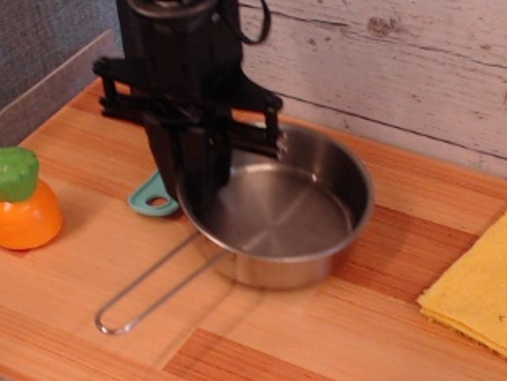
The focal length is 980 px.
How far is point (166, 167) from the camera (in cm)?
49.5
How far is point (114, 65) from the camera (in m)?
0.485
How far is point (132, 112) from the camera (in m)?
0.493
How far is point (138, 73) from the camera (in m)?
0.478
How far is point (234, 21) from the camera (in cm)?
47.2
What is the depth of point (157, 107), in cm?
48.1
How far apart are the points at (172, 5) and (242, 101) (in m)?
0.053
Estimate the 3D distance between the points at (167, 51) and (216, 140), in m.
0.048
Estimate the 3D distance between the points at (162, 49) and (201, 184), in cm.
7.1
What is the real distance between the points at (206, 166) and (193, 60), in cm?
5.4
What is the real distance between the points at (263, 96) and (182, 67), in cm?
3.9
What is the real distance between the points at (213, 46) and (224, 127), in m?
0.038
